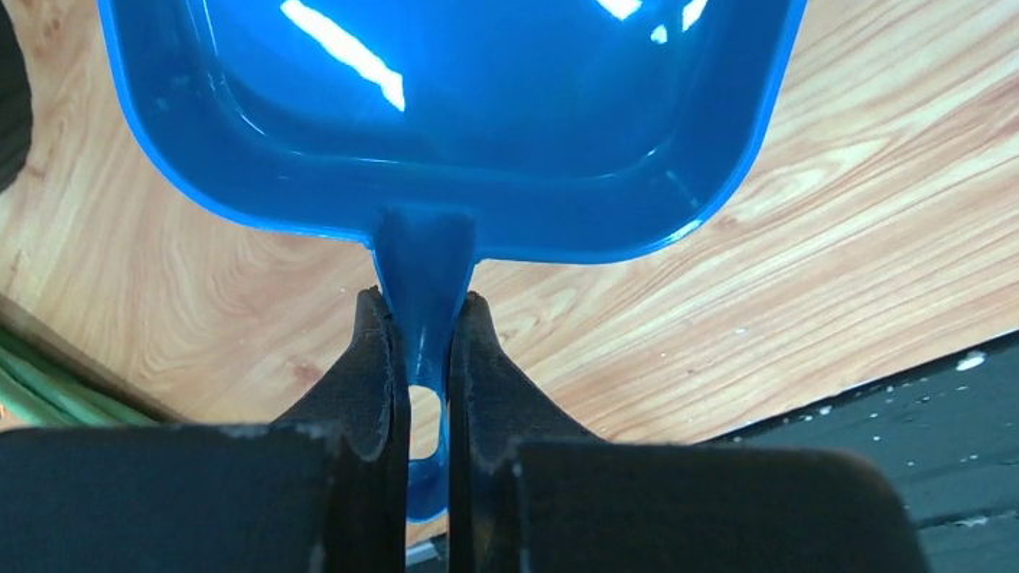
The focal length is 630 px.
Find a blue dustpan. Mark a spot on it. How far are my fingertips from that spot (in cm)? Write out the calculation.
Where the fingertips would meet: at (432, 306), depth: about 14.9 cm
Blue dustpan: at (451, 68), depth: about 12.6 cm
Ahead = object depth - fingertip depth = 12.6 - 14.9 = -2.3 cm
Right of the fingertips: about 0.4 cm
Down from the fingertips: about -5.1 cm
Straight-line distance = sqrt(ahead^2 + right^2 + down^2) = sqrt((-2.3)^2 + 0.4^2 + (-5.1)^2) = 5.6 cm
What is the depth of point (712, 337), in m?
0.202
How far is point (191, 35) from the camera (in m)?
0.126
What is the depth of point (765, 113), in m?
0.103
